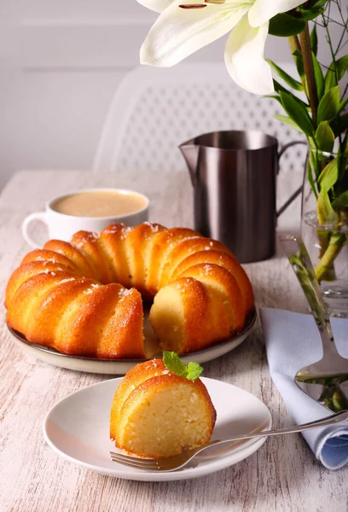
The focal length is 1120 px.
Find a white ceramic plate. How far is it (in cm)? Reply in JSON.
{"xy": [127, 363], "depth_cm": 98.6}
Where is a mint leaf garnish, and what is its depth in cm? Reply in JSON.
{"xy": [181, 366], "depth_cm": 86.9}
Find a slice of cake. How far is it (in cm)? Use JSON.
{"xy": [161, 409], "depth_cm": 86.2}
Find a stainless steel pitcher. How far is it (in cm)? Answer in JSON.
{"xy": [237, 190], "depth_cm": 126.1}
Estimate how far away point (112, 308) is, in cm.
101.6
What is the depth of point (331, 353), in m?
0.99
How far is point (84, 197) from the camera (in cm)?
136.2
